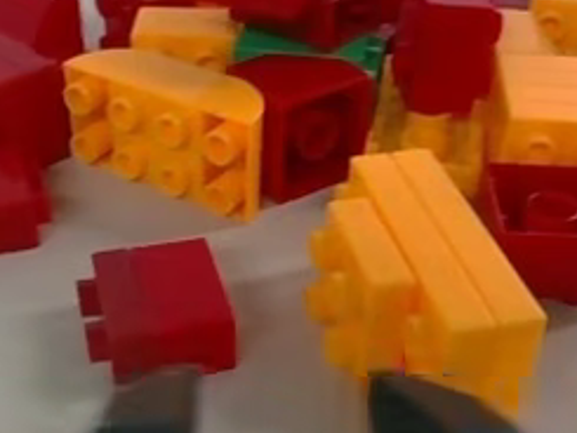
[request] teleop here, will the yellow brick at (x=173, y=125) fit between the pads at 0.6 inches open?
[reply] No.
